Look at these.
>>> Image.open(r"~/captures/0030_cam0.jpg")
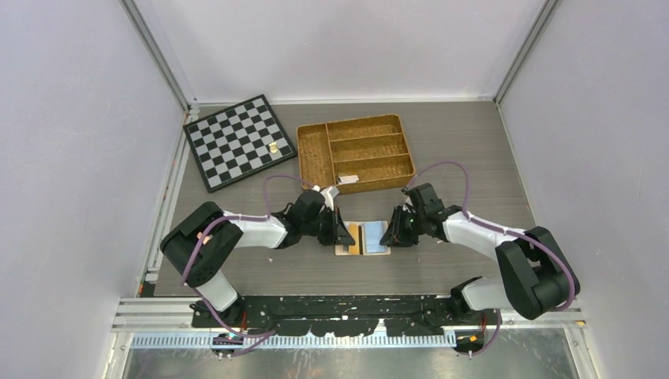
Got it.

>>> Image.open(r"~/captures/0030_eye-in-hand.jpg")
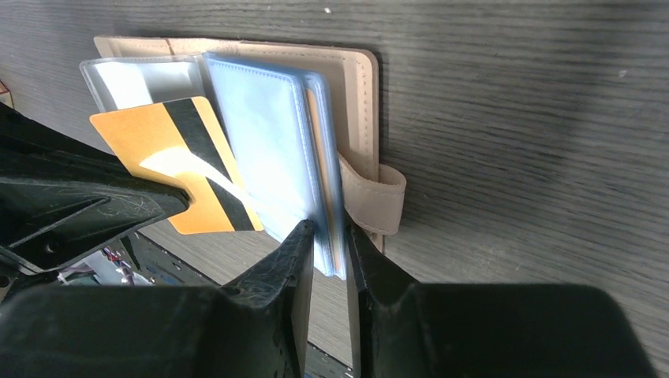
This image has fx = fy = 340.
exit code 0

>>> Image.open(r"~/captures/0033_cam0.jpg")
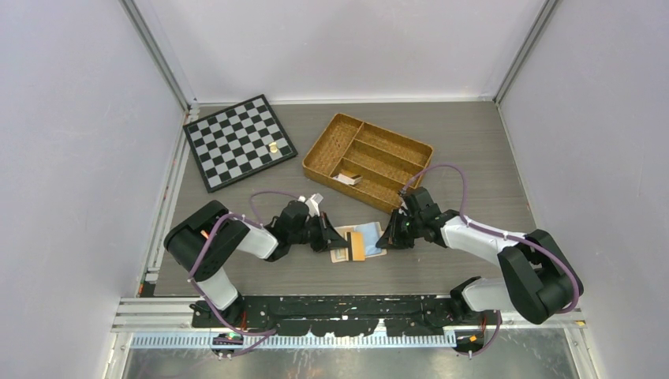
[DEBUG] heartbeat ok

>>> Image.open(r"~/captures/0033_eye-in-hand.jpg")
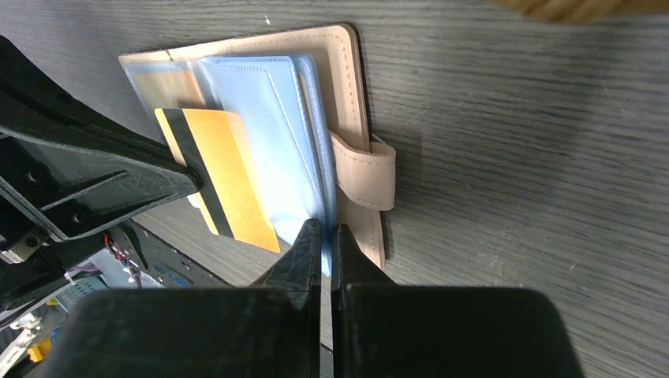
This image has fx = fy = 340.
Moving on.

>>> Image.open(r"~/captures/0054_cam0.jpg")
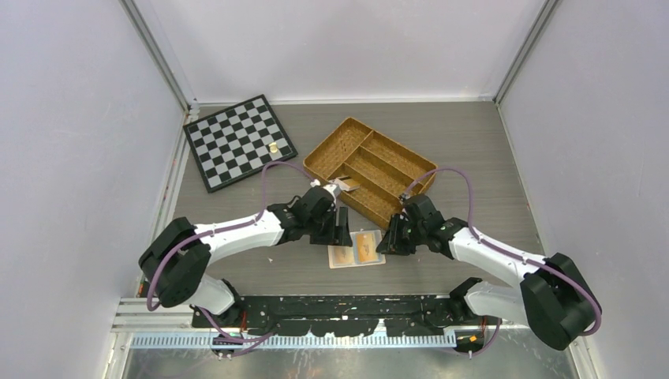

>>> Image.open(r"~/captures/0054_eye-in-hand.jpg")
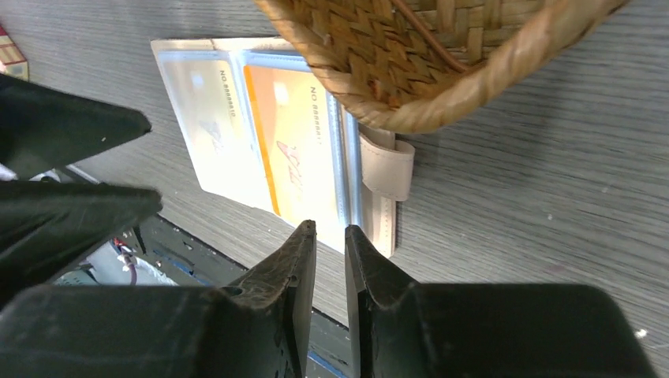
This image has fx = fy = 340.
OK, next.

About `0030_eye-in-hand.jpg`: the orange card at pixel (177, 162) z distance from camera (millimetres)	170
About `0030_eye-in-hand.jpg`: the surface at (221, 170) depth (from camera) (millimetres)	174
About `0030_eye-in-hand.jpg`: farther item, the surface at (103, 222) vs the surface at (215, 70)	surface at (103, 222)
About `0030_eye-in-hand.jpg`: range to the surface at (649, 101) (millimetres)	74
